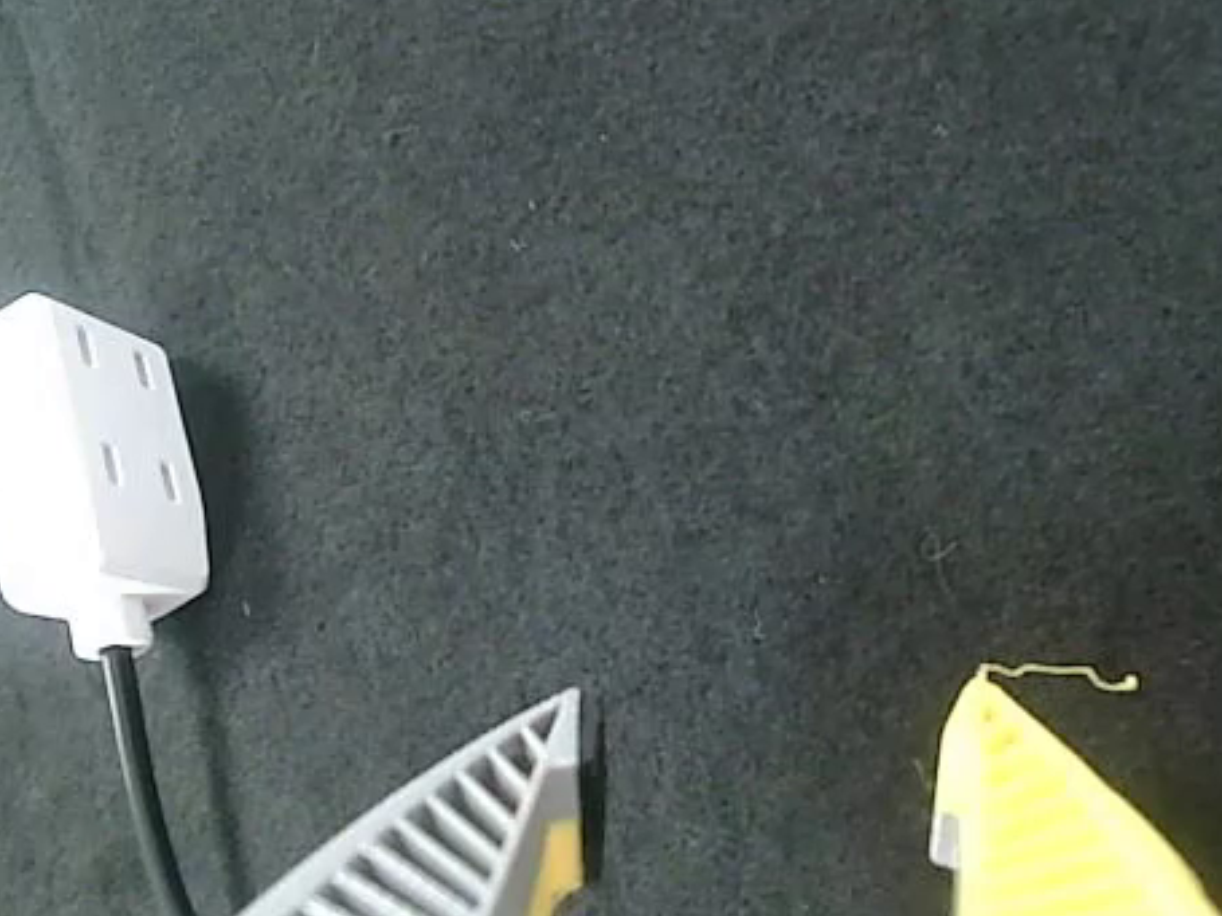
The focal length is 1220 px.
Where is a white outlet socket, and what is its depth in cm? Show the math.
Location: (81, 466)
Endpoints: (42, 297), (120, 648)
Size in pixels = sqrt((120 - 42)^2 + (648 - 297)^2) = 360 px
True size ≈ 5.7 cm
Depth = focal length * true size / size in pixels = 1220 * 5.7 / 360 = 19.3 cm
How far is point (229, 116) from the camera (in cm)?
23.0
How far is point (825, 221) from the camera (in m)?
0.175
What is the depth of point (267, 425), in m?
0.208
